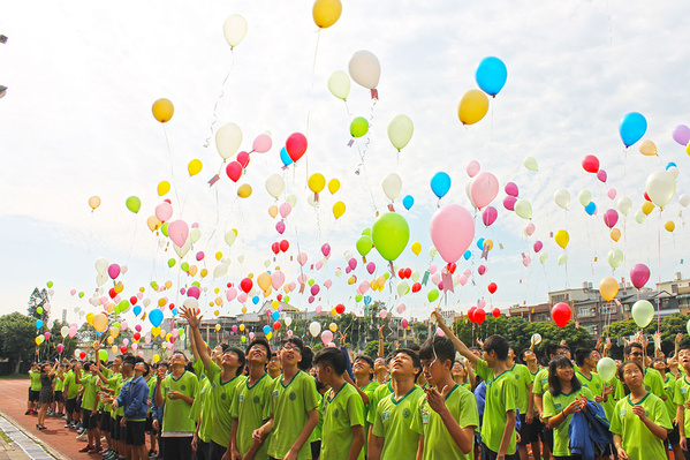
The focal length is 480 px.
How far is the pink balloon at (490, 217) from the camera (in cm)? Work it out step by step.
Edge pixels: (489, 205), (489, 226)
Physical size ≈ 34.9 cm
Size in the image = 226 - 205 = 21 px
Depth = focal length × physical size / size in the image = 480 × 34.9 / 21 = 797.7 cm
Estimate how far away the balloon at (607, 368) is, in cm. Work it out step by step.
Edge pixels: (606, 357), (606, 382)
Physical size ≈ 23.8 cm
Size in the image = 382 - 357 = 25 px
Depth = focal length × physical size / size in the image = 480 × 23.8 / 25 = 457.0 cm
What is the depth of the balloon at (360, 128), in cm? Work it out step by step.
Edge pixels: (359, 116), (359, 138)
Physical size ≈ 34.4 cm
Size in the image = 138 - 116 = 22 px
Depth = focal length × physical size / size in the image = 480 × 34.4 / 22 = 750.5 cm
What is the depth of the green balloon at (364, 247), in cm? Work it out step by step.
Edge pixels: (364, 235), (364, 256)
Physical size ≈ 38.2 cm
Size in the image = 256 - 235 = 21 px
Depth = focal length × physical size / size in the image = 480 × 38.2 / 21 = 873.1 cm
